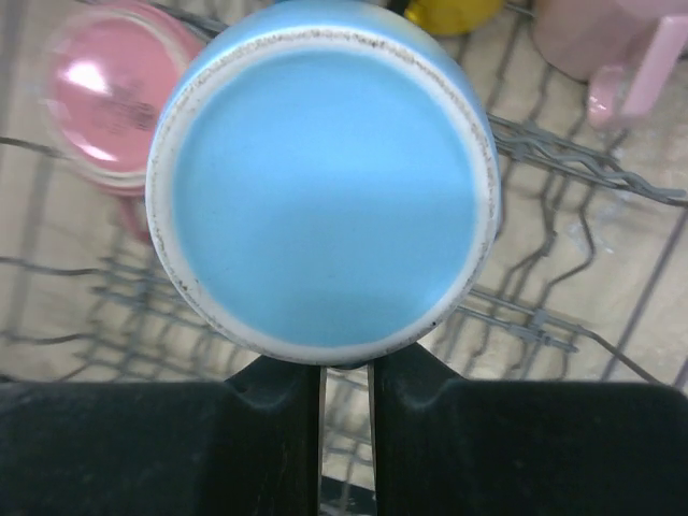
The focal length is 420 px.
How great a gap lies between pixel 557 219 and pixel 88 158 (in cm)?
28.6

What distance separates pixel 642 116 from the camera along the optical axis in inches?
8.68

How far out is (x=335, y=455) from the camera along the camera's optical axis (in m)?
0.343

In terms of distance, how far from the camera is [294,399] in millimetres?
67

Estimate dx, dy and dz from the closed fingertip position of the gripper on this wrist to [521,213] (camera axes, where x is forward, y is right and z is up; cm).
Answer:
(14.7, 12.2, 5.1)

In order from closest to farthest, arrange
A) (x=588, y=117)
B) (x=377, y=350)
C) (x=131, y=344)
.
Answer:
(x=377, y=350) → (x=588, y=117) → (x=131, y=344)

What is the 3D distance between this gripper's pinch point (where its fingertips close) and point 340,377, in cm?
19.7

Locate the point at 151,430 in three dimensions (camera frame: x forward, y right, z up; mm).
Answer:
(32, -15, -13)

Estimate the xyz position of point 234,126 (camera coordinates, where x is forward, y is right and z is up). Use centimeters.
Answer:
(7.2, -2.0, 2.3)

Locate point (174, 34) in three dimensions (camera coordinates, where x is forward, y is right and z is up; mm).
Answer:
(180, -76, 99)

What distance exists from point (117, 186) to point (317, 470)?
0.527ft

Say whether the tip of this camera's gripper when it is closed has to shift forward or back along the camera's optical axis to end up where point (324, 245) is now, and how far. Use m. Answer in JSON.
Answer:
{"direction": "back", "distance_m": 0.070}

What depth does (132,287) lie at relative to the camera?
0.337 meters

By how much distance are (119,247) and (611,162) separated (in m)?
0.369

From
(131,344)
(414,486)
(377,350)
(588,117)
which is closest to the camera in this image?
(414,486)

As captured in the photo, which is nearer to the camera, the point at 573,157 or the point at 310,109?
the point at 310,109

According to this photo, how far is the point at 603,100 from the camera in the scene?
0.264 m

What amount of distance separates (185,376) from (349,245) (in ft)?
1.034

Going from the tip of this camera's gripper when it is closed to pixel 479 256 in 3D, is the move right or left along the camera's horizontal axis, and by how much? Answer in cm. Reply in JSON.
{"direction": "right", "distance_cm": 2.6}

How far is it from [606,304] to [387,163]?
0.293 meters

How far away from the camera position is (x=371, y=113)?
71 mm

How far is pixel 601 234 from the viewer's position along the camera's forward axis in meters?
0.294

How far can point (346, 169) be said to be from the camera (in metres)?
0.075

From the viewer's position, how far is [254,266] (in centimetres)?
8.1

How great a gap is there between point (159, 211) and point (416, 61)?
0.052 metres

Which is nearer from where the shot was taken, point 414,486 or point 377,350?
point 414,486

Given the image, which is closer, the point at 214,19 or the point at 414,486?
the point at 414,486
